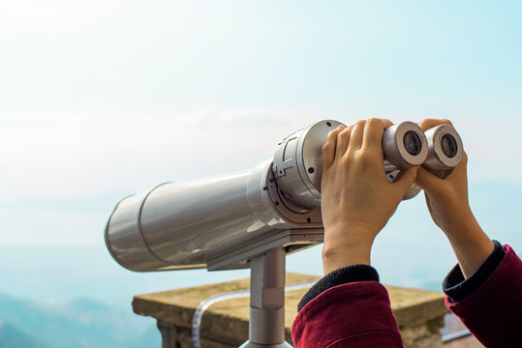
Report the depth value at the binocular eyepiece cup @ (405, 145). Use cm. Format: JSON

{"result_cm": 86}

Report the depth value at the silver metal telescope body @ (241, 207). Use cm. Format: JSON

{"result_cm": 108}

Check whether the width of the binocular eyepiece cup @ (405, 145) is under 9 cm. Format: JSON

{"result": true}

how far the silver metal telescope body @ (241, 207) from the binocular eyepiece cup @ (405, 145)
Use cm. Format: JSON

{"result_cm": 29}

